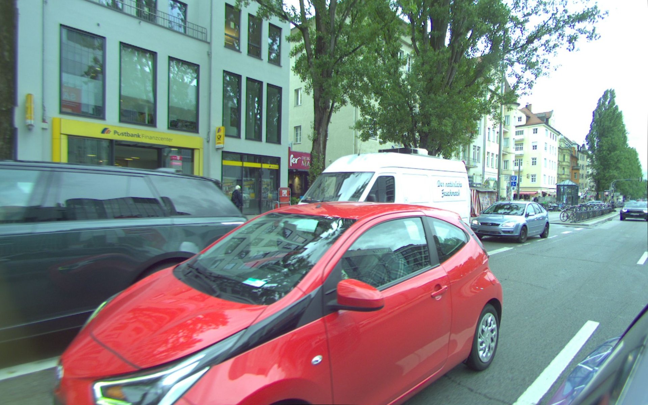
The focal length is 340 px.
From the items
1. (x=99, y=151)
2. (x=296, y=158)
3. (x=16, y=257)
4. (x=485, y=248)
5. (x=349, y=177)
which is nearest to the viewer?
(x=16, y=257)

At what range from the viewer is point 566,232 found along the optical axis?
15252mm

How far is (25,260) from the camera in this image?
2793mm

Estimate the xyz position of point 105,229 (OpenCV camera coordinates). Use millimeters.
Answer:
(-2041, 281, 3196)

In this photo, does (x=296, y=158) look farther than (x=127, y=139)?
Yes

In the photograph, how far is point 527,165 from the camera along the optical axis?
7707 cm

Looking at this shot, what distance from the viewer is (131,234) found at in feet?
10.9

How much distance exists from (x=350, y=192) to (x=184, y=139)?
12.2 m

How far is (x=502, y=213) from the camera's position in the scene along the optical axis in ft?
40.5

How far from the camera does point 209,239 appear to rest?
3819mm

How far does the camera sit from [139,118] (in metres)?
19.2

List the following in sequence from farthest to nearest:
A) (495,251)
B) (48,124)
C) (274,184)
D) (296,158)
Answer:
(296,158)
(274,184)
(48,124)
(495,251)

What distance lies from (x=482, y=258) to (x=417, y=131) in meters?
9.00

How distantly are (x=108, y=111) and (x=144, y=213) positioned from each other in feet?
47.4

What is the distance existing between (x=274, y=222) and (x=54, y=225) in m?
1.92

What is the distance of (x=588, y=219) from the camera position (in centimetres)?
2338

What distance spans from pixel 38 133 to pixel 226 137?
807 centimetres

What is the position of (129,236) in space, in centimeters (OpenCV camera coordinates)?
(-188, 36, 330)

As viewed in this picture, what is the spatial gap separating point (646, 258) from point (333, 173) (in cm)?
850

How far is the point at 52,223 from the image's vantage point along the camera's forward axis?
2.97 metres

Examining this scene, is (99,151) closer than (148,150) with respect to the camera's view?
Yes

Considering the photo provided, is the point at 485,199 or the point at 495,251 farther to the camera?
the point at 485,199

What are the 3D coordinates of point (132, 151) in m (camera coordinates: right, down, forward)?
(-9.72, -2.36, 17.41)
